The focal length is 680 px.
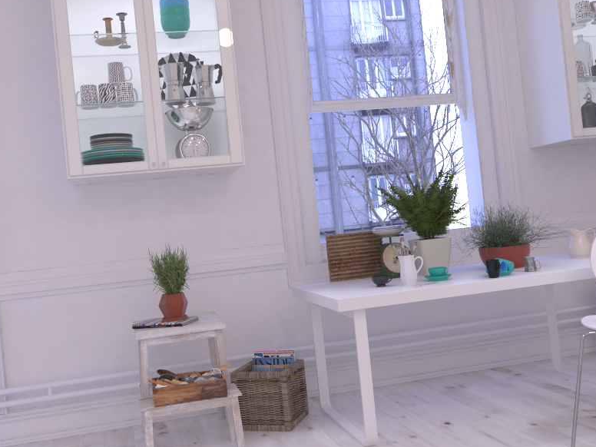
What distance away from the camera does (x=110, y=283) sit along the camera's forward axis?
3.44 m

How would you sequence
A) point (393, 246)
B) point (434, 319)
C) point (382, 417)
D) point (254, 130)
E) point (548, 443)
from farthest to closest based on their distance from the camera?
point (434, 319)
point (254, 130)
point (382, 417)
point (393, 246)
point (548, 443)

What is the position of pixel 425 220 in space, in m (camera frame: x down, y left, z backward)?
(-0.02, -0.60, -3.25)

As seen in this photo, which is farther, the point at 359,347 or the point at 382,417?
the point at 382,417

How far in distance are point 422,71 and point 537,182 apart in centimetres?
95

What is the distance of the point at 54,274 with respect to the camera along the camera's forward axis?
339 cm

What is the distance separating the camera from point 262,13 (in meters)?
3.68

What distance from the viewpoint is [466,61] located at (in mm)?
4073

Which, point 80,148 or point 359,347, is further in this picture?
point 80,148

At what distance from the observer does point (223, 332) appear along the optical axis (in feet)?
11.8

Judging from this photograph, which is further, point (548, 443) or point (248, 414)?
point (248, 414)

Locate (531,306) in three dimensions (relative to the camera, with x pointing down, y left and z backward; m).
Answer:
(0.49, -1.37, -4.08)

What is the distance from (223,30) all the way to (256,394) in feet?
5.65

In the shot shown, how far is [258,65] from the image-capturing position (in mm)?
3682

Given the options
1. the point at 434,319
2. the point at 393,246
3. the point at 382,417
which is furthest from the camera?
the point at 434,319

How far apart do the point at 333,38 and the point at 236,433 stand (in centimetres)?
229

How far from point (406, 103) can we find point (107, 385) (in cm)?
231

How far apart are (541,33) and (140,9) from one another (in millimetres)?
2232

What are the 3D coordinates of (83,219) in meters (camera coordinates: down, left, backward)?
(-0.02, 1.09, -3.43)

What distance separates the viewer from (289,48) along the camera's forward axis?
3.77 meters

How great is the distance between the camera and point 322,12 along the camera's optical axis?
12.9ft

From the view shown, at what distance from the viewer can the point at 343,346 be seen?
3774 millimetres

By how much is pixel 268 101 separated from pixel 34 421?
203 cm
